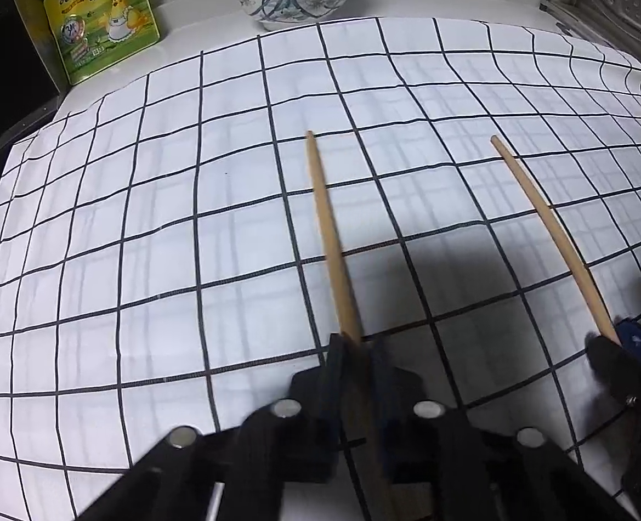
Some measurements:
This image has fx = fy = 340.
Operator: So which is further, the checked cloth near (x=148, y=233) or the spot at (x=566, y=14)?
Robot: the spot at (x=566, y=14)
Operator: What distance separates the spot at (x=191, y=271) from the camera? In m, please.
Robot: 0.148 metres
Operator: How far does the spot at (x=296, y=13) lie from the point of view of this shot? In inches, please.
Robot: 8.9 inches
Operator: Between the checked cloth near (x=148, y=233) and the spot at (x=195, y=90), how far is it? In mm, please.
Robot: 117 millimetres
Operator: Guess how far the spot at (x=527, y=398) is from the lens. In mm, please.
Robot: 110 millimetres
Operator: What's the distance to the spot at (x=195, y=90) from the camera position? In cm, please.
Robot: 20.8 centimetres
